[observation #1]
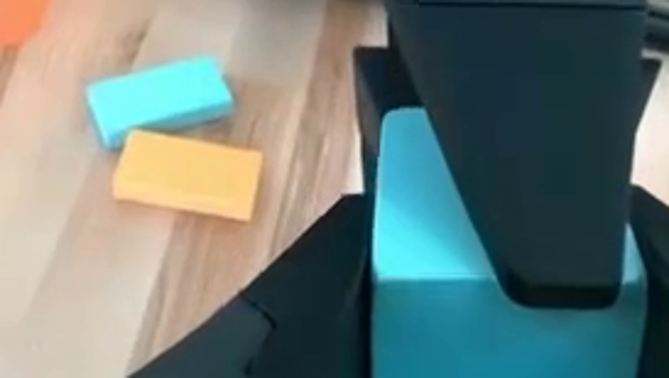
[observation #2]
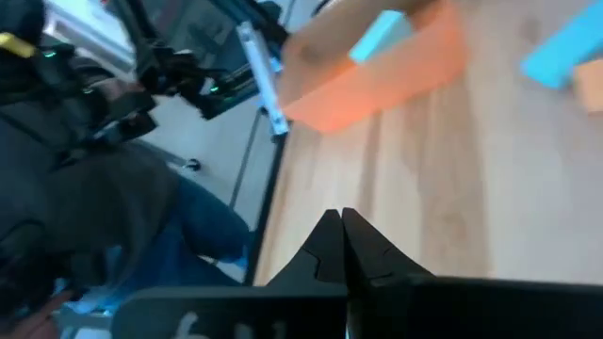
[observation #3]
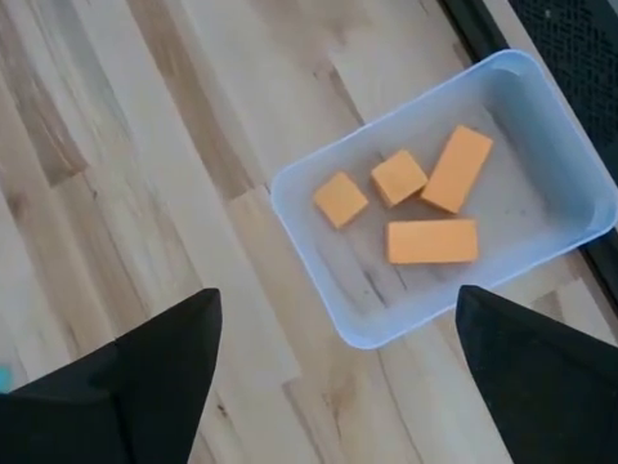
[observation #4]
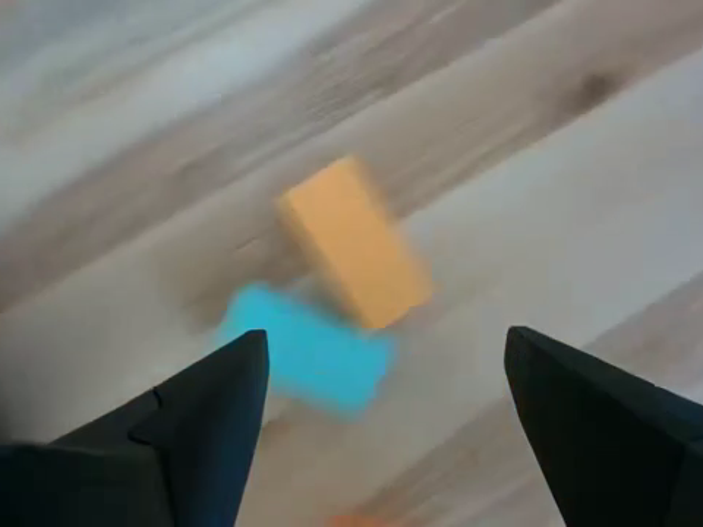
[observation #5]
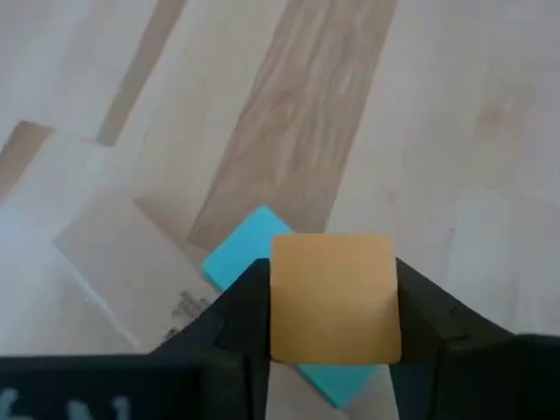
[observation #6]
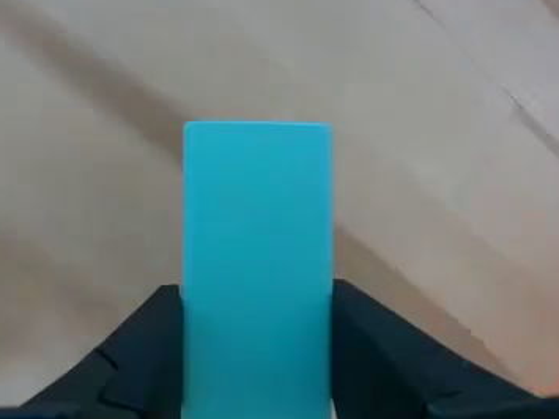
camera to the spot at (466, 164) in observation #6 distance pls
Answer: 18.1 centimeters
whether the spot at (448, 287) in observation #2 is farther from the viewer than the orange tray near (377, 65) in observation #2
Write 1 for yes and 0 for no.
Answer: 0
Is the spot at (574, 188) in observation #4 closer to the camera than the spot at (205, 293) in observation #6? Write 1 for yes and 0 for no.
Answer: 0
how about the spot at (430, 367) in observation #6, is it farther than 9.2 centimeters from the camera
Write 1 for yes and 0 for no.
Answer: 0
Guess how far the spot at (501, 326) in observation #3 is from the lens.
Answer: 8.6 centimeters
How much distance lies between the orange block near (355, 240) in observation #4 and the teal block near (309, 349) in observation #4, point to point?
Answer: 4.5 centimeters
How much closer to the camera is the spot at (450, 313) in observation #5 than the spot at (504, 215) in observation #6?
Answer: 11.4 centimeters
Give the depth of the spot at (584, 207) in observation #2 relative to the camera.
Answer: 17.3 centimeters
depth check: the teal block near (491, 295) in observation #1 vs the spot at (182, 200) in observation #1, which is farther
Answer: The spot at (182, 200) in observation #1
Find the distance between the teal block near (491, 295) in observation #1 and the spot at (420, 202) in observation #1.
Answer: 1.5 centimeters
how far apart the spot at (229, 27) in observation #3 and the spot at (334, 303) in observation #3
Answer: 24.4 centimeters
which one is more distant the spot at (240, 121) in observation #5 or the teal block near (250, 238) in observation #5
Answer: The spot at (240, 121) in observation #5
